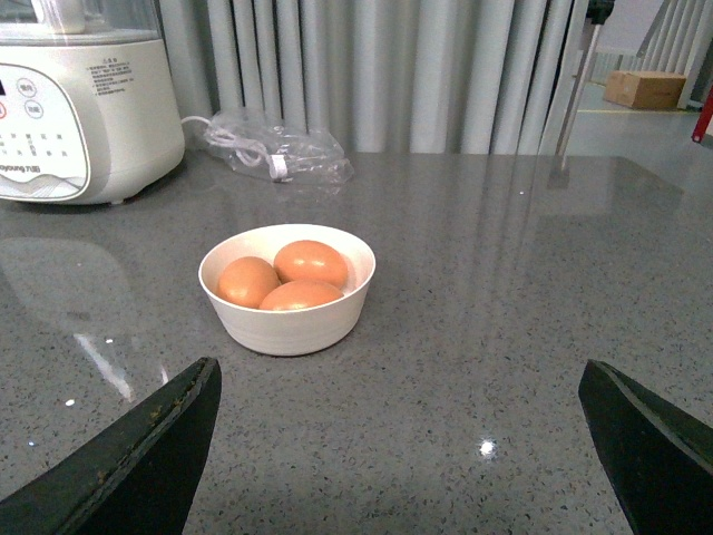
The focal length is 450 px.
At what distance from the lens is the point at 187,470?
8.5cm

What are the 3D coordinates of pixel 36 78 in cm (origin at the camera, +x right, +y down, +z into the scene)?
(-29.7, -18.0, 40.7)

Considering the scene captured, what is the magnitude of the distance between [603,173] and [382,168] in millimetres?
315

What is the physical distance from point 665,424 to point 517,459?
0.168 meters

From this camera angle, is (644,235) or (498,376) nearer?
(498,376)

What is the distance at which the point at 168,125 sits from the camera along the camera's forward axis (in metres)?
0.546

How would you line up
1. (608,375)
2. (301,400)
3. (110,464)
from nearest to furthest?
1. (110,464)
2. (608,375)
3. (301,400)

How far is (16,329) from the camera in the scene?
0.316 metres

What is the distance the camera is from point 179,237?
1.458ft

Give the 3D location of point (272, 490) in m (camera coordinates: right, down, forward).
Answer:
(-0.041, 0.105, 0.212)

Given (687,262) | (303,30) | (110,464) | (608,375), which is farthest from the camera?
(303,30)

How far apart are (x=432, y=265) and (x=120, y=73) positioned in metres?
0.373

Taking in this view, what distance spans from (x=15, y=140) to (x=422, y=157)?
512 mm

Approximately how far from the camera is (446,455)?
0.753ft

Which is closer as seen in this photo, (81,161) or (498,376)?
(498,376)

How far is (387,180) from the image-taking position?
604mm

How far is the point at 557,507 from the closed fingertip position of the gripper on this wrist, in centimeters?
16.2

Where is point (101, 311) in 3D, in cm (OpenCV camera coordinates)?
(-19.4, 2.9, 33.5)

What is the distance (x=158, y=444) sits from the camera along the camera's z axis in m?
0.074

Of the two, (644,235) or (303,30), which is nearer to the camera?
(644,235)

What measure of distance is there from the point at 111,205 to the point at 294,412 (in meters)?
0.395

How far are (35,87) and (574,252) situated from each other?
532 mm

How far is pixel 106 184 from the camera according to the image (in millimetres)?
476

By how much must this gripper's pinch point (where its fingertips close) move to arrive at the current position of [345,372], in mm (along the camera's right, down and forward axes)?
(-15, 41, 181)

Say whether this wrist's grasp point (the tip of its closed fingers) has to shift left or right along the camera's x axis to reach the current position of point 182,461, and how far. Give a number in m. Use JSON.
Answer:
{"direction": "left", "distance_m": 0.041}

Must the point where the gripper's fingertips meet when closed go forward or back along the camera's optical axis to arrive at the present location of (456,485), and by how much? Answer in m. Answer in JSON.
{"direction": "forward", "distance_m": 0.115}

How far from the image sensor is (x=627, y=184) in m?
0.589
